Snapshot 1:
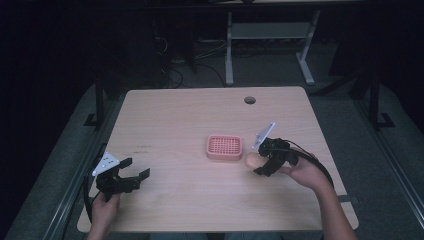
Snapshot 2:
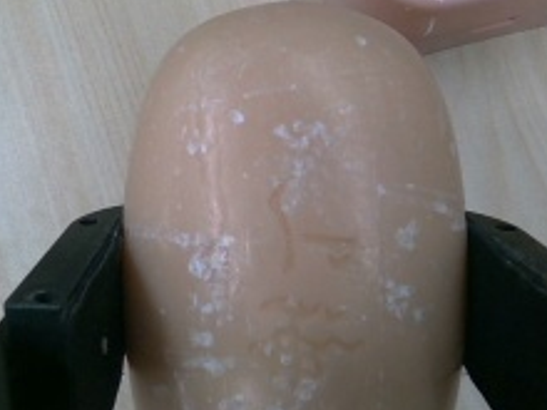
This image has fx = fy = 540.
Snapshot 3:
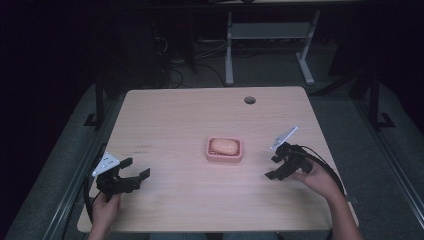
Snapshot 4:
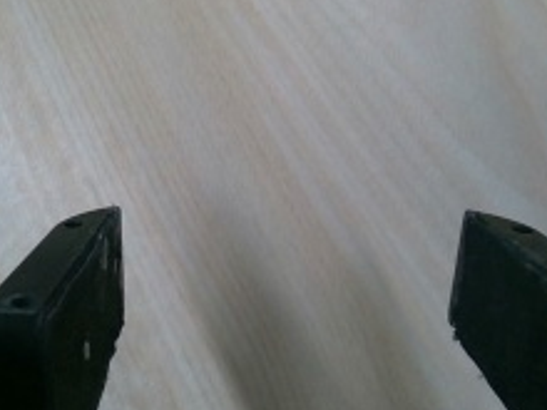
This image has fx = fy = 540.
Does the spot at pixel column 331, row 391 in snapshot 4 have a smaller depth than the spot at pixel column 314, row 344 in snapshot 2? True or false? false
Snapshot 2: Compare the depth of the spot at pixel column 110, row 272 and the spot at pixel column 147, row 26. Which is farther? the spot at pixel column 147, row 26
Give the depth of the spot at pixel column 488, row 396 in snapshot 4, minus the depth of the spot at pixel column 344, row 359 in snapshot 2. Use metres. 0.062 m
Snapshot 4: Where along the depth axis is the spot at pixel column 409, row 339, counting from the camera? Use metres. approx. 0.134 m
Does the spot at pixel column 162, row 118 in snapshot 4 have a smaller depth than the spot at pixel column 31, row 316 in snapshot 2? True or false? false
